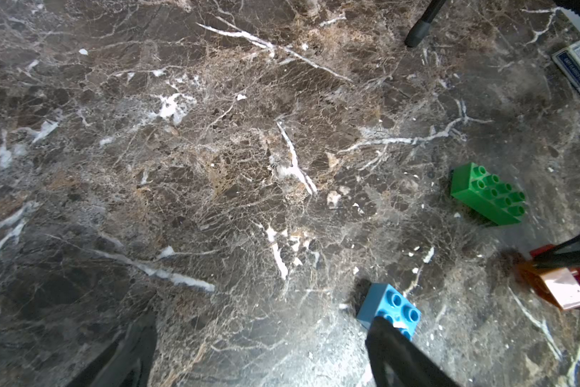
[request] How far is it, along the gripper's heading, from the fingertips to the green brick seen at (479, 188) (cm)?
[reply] 14.3 centimetres
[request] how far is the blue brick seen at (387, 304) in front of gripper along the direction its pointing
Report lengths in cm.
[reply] 6.1 centimetres
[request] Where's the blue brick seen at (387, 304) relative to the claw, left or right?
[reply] right
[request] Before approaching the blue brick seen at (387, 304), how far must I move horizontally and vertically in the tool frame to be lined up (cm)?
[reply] right by 9.7 centimetres; down by 6.2 centimetres
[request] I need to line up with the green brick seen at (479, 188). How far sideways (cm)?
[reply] right by 21.4 centimetres
